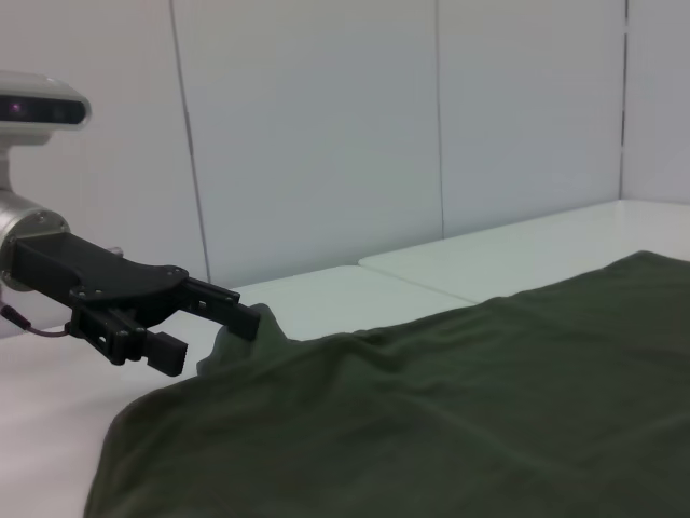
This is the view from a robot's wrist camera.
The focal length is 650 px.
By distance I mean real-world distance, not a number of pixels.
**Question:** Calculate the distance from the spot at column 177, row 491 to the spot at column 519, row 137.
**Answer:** approximately 0.880 m

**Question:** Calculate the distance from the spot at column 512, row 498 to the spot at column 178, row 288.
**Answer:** approximately 0.283 m

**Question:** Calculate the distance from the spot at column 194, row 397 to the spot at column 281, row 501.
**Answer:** approximately 0.161 m

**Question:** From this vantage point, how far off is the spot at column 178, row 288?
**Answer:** approximately 0.504 m

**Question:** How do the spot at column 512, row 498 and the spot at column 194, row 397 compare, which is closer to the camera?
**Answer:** the spot at column 512, row 498

